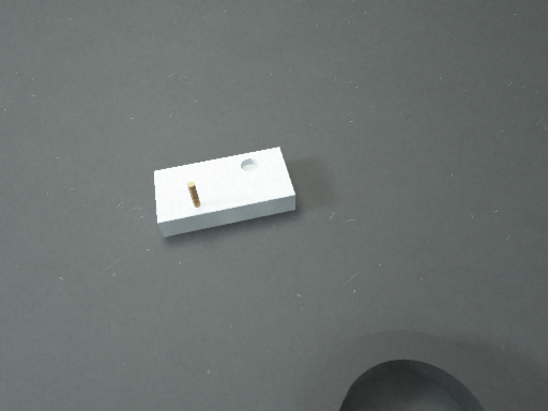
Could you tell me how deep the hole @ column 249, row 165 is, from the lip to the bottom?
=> 6 millimetres
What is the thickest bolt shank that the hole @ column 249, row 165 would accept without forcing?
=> 14 millimetres
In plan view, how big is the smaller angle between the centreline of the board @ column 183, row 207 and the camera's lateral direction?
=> 13°
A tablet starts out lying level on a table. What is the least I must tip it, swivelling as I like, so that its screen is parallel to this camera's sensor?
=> 37°
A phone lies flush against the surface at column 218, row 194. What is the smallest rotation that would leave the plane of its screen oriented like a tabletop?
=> 0°
